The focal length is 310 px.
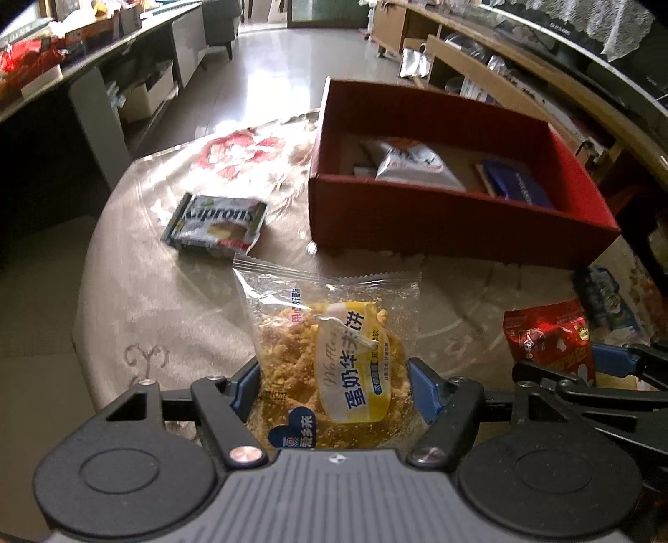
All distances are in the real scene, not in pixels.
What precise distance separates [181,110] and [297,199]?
1011mm

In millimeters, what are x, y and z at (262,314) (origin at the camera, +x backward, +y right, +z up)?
(-132, -32, -11)

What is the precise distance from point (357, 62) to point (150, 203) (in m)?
1.502

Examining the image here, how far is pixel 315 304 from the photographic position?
13.4 cm

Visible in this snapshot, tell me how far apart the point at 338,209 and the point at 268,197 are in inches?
3.57

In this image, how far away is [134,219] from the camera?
24.3 cm

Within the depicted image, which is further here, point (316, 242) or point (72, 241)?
point (72, 241)

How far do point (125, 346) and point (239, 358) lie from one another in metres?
0.091

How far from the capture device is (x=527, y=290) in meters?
0.228

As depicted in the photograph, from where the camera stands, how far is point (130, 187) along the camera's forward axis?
26.4 centimetres

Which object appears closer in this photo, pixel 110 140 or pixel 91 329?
pixel 91 329

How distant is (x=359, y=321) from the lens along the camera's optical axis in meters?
0.131

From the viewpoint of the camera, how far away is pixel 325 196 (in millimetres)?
191

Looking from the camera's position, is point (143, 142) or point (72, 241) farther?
point (143, 142)

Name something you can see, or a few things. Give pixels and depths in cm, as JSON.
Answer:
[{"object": "box", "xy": [451, 217], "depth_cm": 19.9}, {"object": "red packet", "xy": [547, 341], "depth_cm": 14.7}]

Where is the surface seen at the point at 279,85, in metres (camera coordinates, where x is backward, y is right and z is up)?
(-1.029, -0.228, 0.811)

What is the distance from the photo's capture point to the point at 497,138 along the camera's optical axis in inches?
11.93

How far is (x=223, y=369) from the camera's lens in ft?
0.603
